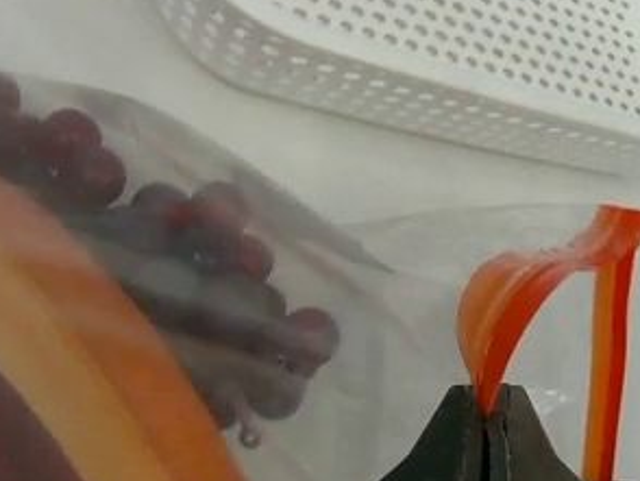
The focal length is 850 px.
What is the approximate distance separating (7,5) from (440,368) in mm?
230

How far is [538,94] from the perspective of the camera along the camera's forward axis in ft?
1.14

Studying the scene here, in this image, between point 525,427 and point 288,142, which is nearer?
point 525,427

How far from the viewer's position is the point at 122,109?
36.6 cm

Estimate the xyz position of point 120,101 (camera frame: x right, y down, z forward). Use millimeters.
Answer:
(-78, -56, 369)

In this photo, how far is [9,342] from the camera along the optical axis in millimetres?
291

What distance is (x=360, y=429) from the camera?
361 millimetres

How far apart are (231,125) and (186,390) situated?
124 millimetres

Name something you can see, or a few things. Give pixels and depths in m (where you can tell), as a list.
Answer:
- clear zip-top bag (362, 266)
- orange-red zip strip (525, 288): 0.138 m

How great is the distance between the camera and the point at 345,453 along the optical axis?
35.5 centimetres

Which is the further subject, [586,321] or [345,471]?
[586,321]

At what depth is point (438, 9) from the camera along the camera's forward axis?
17.67 inches

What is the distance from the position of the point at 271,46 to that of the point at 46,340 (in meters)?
0.14

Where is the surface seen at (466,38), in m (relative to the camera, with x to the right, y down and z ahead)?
(0.078, -0.107, 0.451)

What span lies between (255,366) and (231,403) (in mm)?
19

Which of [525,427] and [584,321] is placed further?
[584,321]

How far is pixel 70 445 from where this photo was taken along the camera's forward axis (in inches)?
11.25

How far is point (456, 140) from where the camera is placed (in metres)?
0.42
